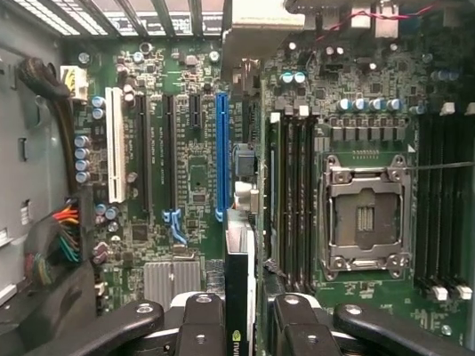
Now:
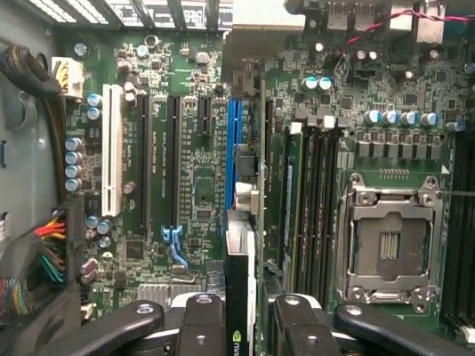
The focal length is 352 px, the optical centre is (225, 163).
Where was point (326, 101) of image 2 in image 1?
[302, 93]
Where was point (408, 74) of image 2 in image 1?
[372, 66]
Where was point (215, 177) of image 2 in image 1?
[208, 165]
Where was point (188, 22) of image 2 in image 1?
[176, 30]
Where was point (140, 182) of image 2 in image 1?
[142, 172]
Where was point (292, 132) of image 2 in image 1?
[272, 121]
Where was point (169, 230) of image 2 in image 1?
[169, 213]
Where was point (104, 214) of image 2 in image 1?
[111, 201]
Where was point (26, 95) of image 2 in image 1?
[41, 99]
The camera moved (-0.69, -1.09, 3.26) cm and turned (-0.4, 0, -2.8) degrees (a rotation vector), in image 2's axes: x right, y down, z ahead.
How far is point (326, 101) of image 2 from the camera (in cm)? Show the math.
Match in image 1: (302, 93)
Lens distortion: small
With the camera's turn undone = (302, 93) rotated by (0.4, 0, 2.8) degrees = (305, 94)
Shift in x = 305 − 326 = -21 px
Pixels from centre = 305 − 225 = 80 px
Depth = (focal length × move right − pixels from centre × move ahead) / shift = (352 × (-0.69) − 80 × 3.26) / (-21) = (-242.88 − 260.8) / (-21) = -503.68 / (-21) = 24.0 cm
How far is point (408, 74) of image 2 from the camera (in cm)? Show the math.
Match in image 1: (372, 66)
Lens distortion: small
With the camera's turn undone = (372, 66) rotated by (0.4, 0, 2.8) degrees = (377, 71)
Shift in x = 377 − 408 = -31 px
Pixels from centre = 377 − 225 = 152 px
Depth = (focal length × move right − pixels from centre × move ahead) / shift = (352 × (-0.69) − 152 × 3.26) / (-31) = (-242.88 − 495.52) / (-31) = -738.4 / (-31) = 23.8 cm
